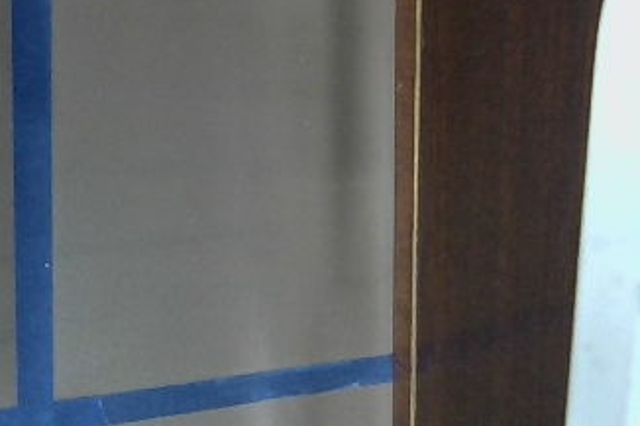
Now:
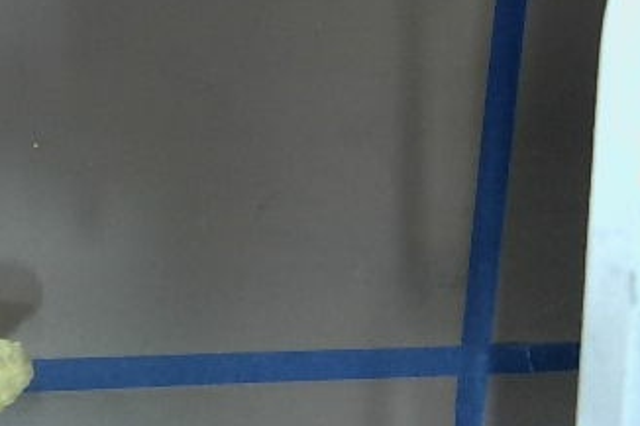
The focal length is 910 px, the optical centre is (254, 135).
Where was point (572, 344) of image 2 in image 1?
[152, 391]
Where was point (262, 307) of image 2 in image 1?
out of view
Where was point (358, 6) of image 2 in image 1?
out of view
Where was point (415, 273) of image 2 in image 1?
out of view
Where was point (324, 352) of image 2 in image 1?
out of view
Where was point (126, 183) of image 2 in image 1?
out of view
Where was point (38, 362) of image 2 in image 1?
out of view
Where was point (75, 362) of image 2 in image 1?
out of view
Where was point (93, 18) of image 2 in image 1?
out of view
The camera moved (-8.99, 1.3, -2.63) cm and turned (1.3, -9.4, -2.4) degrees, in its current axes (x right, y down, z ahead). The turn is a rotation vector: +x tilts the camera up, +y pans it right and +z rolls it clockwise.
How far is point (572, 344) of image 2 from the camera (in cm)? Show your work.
Match in image 1: (152, 391)
Lens distortion: small
With the camera's turn undone = (152, 391) rotated by (-1.3, 9.4, 2.4) degrees = (290, 411)
Disparity in x = 290 - 572 = -282 px
Pixels from centre = 290 - 254 = 36 px
Depth = (focal length * move right - pixels from centre * move ahead) / disparity = (910 * (-8.99) - 36 * (-2.63)) / (-282) = (-8180.9 - (-94.68)) / (-282) = -8086.22 / (-282) = 28.7 cm
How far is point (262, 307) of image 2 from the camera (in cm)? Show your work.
Match in image 1: out of view, so can't triangulate
Estimated depth ~ 26.4 cm
